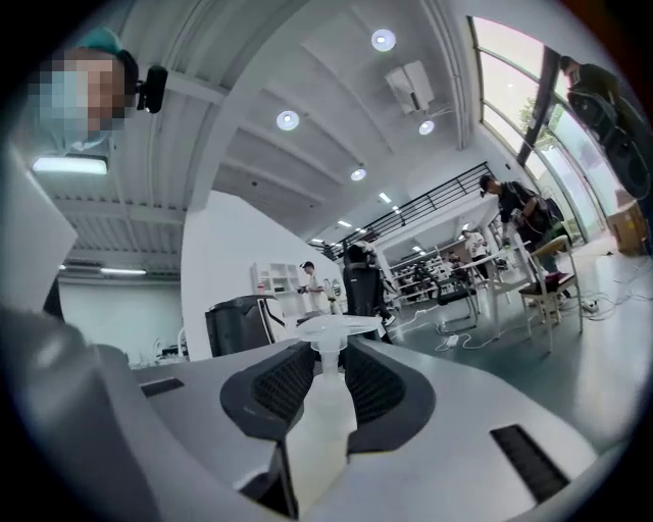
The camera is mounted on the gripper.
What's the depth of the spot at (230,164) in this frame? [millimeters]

about 4068 millimeters

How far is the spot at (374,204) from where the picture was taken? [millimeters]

about 6824 millimeters

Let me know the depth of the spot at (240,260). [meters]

about 2.697 meters

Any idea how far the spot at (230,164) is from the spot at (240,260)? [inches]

about 150.2 inches

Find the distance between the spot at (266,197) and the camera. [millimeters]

about 6004 millimeters

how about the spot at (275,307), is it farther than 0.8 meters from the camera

yes

